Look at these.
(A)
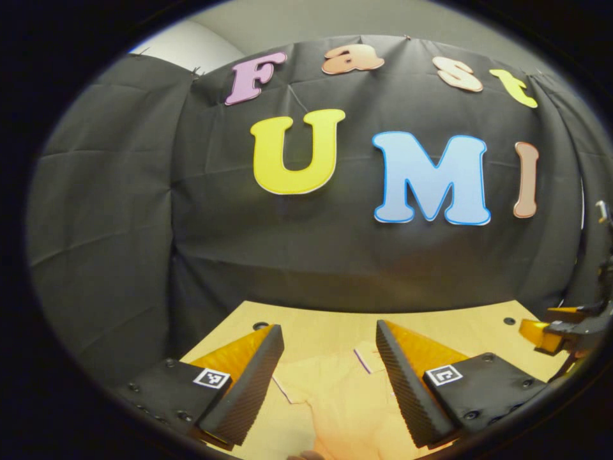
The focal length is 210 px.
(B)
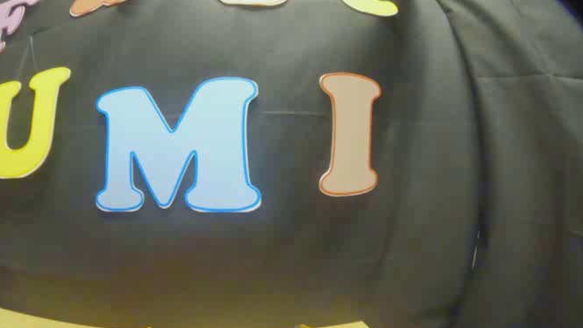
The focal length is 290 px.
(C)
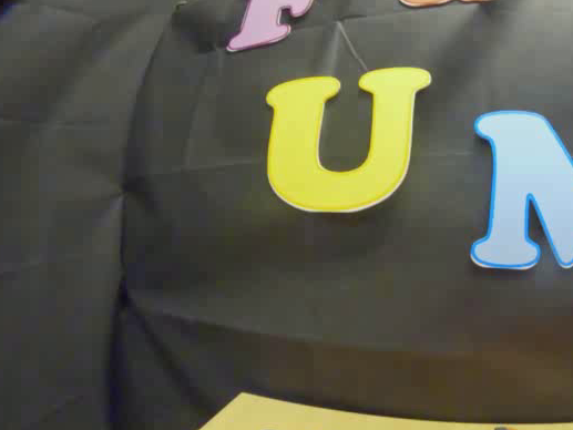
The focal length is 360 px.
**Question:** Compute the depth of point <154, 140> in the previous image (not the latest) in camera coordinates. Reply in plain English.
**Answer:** The z-distance from the camera to point <154, 140> in the previous image (not the latest) is 0.538 m.

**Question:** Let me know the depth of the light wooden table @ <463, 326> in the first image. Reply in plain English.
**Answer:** The camera sees the light wooden table @ <463, 326> in the first image at a depth of 0.392 m.

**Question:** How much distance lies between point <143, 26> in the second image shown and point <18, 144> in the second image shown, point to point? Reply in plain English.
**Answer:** A straight line from point <143, 26> in the second image shown to point <18, 144> in the second image shown would be 0.483 m long.

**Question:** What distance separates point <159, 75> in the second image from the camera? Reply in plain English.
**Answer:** Point <159, 75> in the second image is at a depth of 0.581 m.

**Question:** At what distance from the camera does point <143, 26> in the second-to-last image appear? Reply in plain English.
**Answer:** Along the camera's viewing axis, point <143, 26> in the second-to-last image is 0.594 m out.

